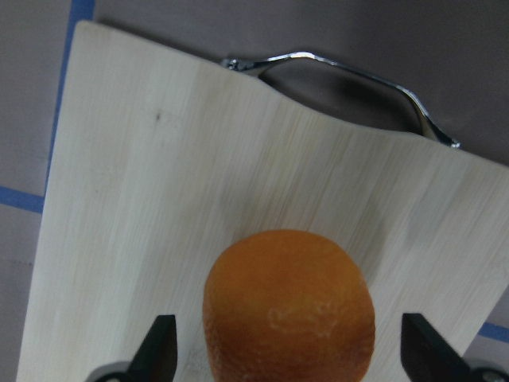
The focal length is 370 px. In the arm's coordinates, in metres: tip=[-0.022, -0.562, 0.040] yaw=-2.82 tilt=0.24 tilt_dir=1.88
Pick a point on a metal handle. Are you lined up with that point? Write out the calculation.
Metal handle: at (303, 55)
Spot straight below the gripper: (281, 287)
Gap right in the image ~ 0.008 m
Gap up in the image ~ 0.111 m
Image right, in the arm's axes = (cos(yaw), sin(yaw)) = (cos(-2.82), sin(-2.82)) = (-0.949, -0.316)
Image up, in the arm's axes = (-sin(yaw), cos(yaw)) = (0.316, -0.949)
Move = gap right * image right + gap up * image up = 0.008 * (-0.949, -0.316) + 0.111 * (0.316, -0.949) = (0.027, -0.108) m
Target = tip + move = (-0.022, -0.562) + (0.027, -0.108) = (0.005, -0.670) m
Length of the move = sqrt(0.027**2 + (-0.108)**2) = 0.111 m
Lined up (within 0.02 m)? 0.111 >= 0.02, so no
